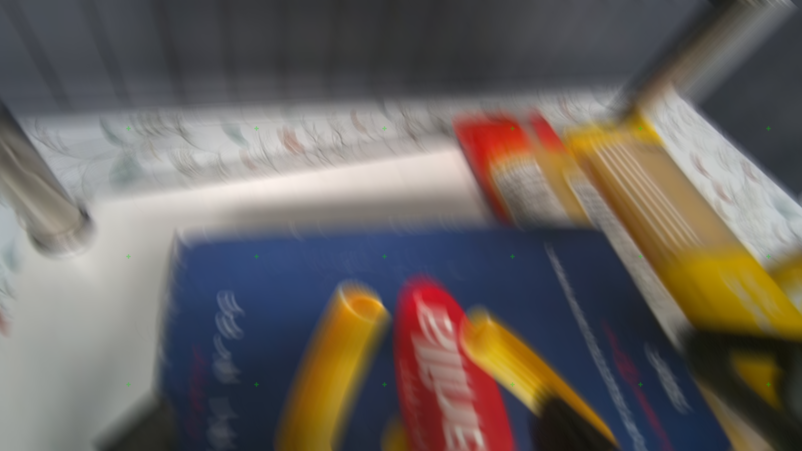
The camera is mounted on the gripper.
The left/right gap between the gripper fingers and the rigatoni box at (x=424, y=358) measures 2.7cm to the right.
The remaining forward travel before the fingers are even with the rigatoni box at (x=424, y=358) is 3.5cm.
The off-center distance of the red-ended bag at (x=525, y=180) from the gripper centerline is 12.5cm to the right.
